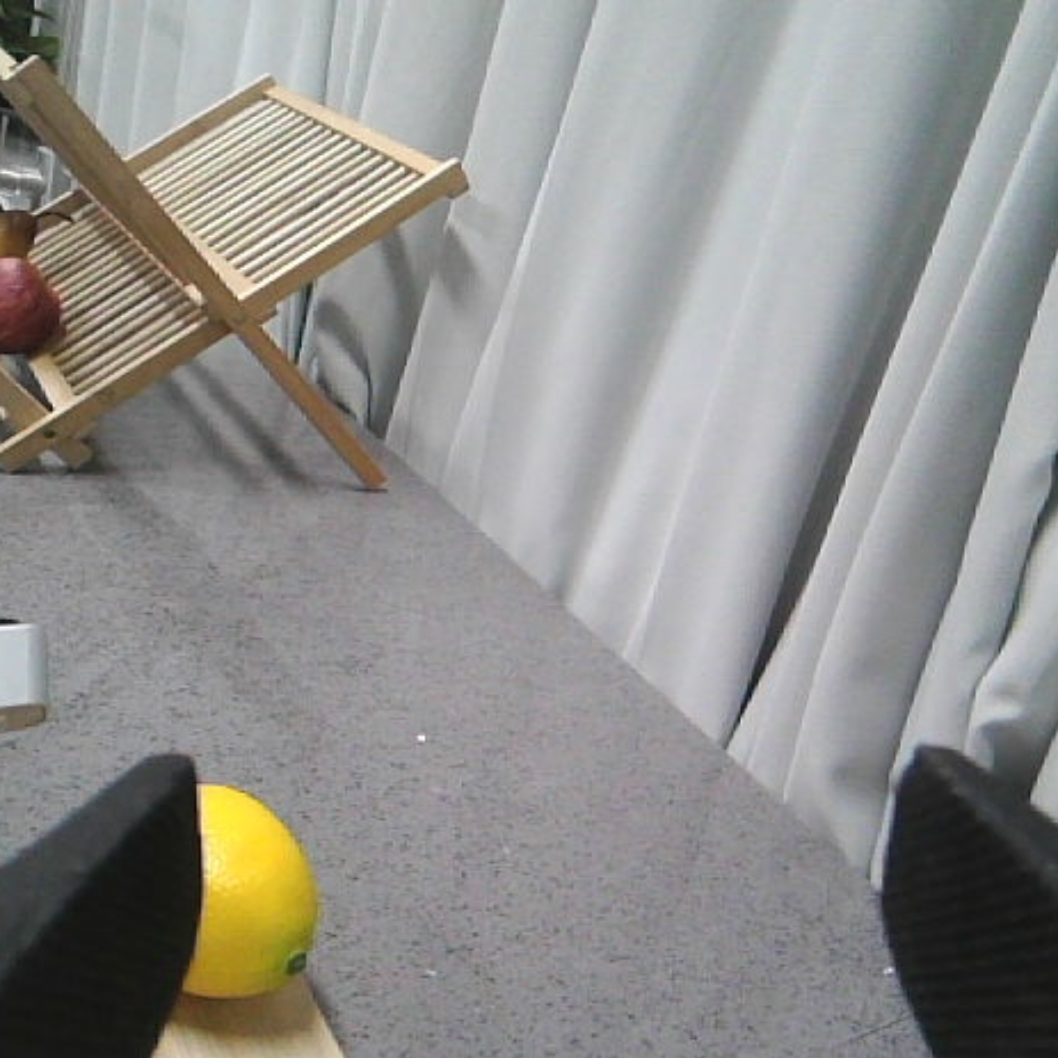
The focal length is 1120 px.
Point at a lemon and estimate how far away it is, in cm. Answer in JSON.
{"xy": [263, 903], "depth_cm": 37.6}
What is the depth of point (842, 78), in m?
0.626
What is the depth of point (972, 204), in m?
0.555
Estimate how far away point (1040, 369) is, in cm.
52.2
